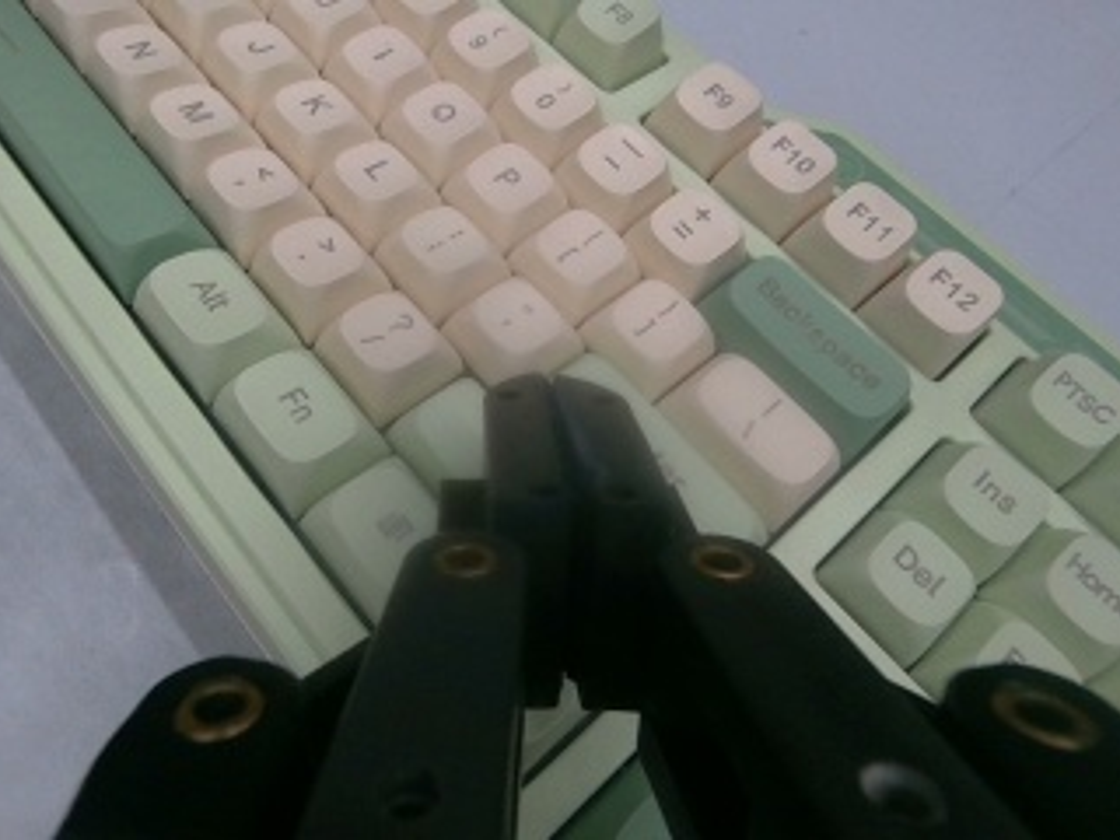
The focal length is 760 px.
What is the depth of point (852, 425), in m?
0.123
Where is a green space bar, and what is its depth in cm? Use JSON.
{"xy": [134, 225], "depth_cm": 12.2}
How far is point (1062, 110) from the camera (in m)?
0.239
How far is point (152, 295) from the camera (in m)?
0.117
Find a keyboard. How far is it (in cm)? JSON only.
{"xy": [334, 208], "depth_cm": 13.3}
